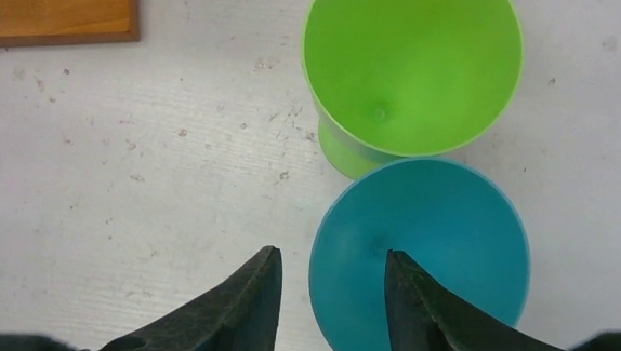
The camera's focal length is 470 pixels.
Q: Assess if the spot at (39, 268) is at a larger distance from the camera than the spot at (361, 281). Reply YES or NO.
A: YES
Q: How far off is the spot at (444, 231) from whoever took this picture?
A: 18.0 cm
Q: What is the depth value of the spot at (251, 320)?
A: 9.1 cm
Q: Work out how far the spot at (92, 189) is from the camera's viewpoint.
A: 33.9 cm
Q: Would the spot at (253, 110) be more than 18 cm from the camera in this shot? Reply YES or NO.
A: YES
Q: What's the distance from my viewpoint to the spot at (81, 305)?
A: 33.3 cm
